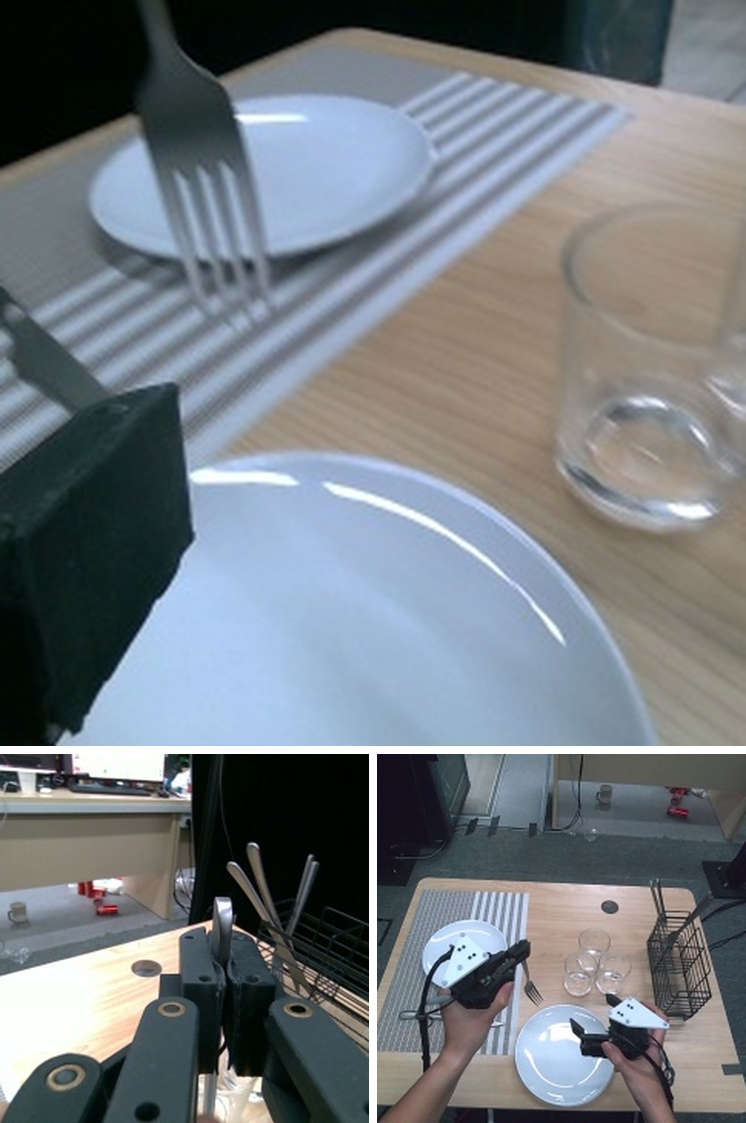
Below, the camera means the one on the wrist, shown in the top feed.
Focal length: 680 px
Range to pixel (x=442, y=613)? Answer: 19.8 cm
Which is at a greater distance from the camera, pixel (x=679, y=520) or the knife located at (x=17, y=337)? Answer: the knife located at (x=17, y=337)
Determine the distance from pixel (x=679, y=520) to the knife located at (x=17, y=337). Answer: 30.1 cm
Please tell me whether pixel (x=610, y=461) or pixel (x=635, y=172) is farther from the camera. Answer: pixel (x=635, y=172)
